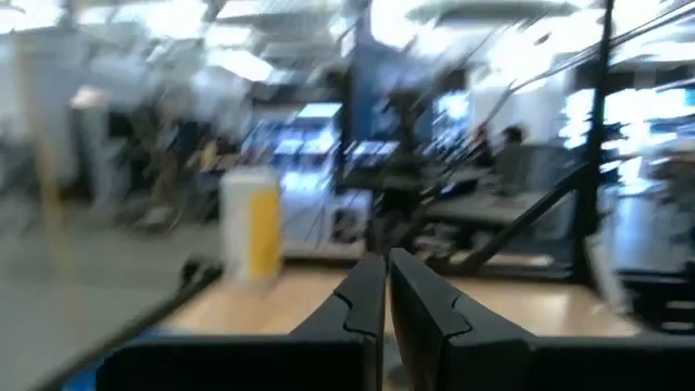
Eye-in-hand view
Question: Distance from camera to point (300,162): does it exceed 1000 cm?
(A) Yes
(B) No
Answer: B

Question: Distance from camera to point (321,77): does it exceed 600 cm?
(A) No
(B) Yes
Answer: A

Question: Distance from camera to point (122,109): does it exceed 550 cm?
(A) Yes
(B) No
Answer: B

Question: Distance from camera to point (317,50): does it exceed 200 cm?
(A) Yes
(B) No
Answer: A

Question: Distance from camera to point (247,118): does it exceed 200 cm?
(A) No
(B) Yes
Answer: B

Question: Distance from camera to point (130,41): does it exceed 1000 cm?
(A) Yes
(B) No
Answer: B

